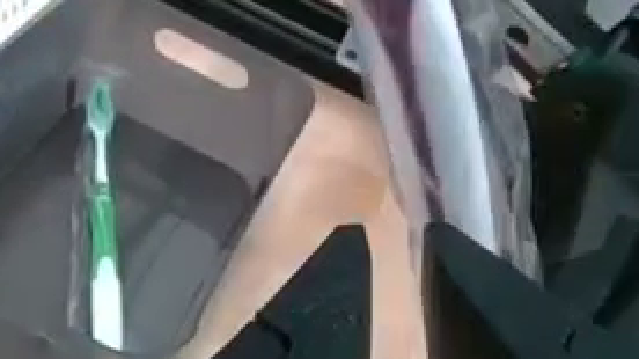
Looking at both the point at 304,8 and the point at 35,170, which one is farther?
the point at 304,8

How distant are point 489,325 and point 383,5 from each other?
45 millimetres

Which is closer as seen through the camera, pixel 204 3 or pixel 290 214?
pixel 290 214

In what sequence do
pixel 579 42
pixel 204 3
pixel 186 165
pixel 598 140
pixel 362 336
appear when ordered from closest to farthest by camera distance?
pixel 362 336
pixel 598 140
pixel 579 42
pixel 186 165
pixel 204 3

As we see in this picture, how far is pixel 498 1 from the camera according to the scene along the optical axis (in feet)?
0.598

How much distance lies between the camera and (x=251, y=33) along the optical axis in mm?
530

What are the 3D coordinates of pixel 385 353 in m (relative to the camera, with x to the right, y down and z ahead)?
(0.035, 0.090, 0.401)

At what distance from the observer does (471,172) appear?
107 mm

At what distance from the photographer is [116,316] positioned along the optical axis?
34.6 centimetres

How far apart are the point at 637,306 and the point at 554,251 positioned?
21 millimetres

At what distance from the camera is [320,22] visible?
22.04 inches

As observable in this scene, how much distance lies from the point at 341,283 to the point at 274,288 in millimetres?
324

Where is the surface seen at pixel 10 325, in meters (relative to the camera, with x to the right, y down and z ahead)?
(-0.113, 0.053, 0.277)

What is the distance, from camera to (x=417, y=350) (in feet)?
1.342

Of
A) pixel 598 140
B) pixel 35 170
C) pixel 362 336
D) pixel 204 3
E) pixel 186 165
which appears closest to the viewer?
pixel 362 336

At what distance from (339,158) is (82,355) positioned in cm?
24.3

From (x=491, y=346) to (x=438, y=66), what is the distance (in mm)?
41

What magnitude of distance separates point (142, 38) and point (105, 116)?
4.8 cm

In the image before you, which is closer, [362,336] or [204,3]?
[362,336]

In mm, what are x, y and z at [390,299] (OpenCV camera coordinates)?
(39, 67, 426)

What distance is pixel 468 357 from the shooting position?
8.4cm

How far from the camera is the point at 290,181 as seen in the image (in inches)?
18.06

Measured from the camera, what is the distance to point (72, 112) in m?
0.427
